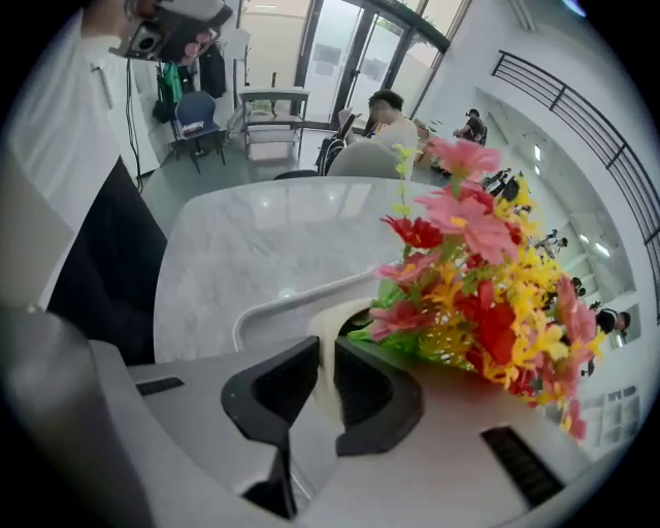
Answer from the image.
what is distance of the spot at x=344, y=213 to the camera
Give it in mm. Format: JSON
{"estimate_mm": 302}
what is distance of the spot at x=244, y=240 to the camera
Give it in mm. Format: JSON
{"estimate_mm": 223}
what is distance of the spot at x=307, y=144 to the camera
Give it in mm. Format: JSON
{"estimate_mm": 2020}
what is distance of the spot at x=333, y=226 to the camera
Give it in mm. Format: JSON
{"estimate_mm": 279}
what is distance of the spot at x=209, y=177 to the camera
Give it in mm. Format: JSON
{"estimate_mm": 1324}
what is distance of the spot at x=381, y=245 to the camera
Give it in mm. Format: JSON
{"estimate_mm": 283}
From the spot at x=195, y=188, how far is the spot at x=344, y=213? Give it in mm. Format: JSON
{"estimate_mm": 1841}
